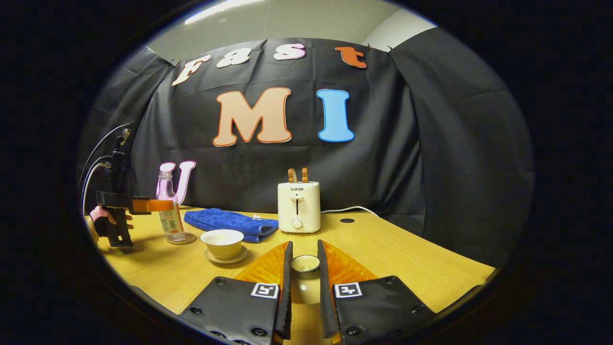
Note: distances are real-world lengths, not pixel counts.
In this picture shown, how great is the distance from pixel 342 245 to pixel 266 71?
97.5cm

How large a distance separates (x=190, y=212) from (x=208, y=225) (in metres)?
0.130

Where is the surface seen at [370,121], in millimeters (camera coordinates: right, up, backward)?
(306, 297, -654)

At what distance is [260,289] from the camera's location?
2.27 inches

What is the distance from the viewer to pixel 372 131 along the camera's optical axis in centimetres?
64.8

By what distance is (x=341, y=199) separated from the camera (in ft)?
2.240

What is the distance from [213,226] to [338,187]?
53.2 cm

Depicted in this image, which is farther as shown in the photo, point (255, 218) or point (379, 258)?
point (255, 218)

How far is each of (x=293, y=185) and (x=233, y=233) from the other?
22.2 centimetres

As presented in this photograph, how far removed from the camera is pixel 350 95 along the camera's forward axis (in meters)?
0.671

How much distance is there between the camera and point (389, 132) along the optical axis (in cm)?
64.1

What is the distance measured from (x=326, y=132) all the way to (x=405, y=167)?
418 millimetres

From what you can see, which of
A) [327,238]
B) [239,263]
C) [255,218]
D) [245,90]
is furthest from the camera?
[245,90]

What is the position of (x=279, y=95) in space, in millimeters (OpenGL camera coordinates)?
(-137, 450, -651)

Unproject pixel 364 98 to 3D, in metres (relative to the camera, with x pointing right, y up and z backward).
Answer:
(0.300, 0.460, -0.672)

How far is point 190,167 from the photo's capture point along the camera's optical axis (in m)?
0.649

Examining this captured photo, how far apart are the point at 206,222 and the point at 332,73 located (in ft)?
3.242

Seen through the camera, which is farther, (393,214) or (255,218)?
(393,214)

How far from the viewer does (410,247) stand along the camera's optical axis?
0.258 meters

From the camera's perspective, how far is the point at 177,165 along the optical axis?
0.648m

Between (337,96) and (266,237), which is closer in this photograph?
(266,237)

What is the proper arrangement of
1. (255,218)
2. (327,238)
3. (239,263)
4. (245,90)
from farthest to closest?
(245,90) → (255,218) → (327,238) → (239,263)

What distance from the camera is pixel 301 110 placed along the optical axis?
2.183ft
